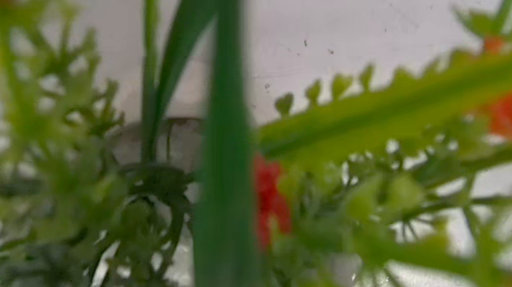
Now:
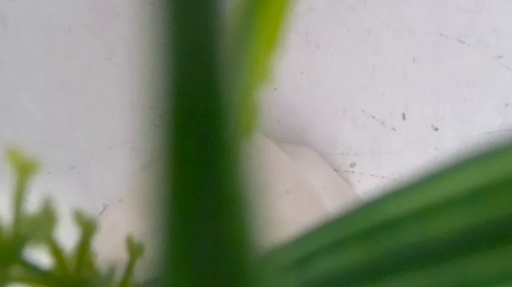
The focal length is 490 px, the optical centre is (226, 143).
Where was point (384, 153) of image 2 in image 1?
[292, 75]
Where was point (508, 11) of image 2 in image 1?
out of view
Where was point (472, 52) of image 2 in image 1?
out of view
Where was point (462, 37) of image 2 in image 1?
out of view
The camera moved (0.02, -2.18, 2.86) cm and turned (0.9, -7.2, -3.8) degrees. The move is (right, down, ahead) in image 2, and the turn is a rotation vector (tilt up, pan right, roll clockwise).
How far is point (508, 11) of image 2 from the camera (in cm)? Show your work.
In image 1: out of view, so can't triangulate
Depth by eye ≈ 14.8 cm
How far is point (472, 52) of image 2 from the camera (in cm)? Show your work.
In image 1: out of view, so can't triangulate
Depth by eye ≈ 15.0 cm
